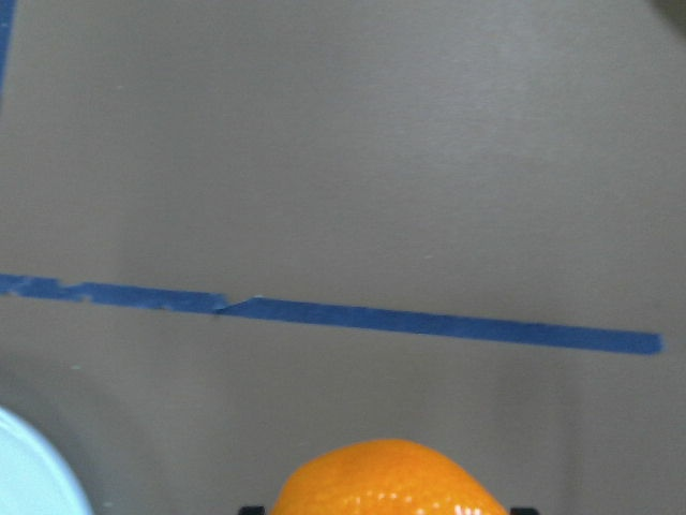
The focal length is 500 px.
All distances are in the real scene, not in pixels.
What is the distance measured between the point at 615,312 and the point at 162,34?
0.261m

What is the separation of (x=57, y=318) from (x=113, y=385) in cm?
4.3

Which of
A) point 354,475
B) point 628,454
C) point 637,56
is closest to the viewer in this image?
point 354,475

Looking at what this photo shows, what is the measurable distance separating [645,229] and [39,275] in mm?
291

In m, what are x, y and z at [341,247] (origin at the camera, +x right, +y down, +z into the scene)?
(-0.001, -0.004, 0.239)

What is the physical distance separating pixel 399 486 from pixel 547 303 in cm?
12.6

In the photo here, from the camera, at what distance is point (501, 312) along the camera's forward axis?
0.233 meters

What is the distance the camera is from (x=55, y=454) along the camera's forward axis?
0.226 meters

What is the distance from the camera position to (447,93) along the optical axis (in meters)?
0.246

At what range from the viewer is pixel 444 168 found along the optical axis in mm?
242

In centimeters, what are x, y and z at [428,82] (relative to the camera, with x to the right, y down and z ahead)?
(4.2, -8.7, 24.7)

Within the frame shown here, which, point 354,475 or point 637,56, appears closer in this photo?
point 354,475

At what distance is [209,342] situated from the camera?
9.25 inches

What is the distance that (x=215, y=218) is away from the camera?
241 mm

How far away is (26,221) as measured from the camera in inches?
9.59

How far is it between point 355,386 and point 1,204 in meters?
0.196

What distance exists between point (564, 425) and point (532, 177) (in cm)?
11.6

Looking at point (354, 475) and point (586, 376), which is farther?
point (586, 376)

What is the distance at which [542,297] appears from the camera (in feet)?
0.764

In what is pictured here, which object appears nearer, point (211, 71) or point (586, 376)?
point (586, 376)

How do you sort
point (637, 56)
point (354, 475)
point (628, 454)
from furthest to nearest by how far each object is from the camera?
point (637, 56) > point (628, 454) > point (354, 475)

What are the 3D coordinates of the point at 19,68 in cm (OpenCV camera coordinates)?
(-16.6, -9.6, 25.2)

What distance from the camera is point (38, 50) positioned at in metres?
0.253
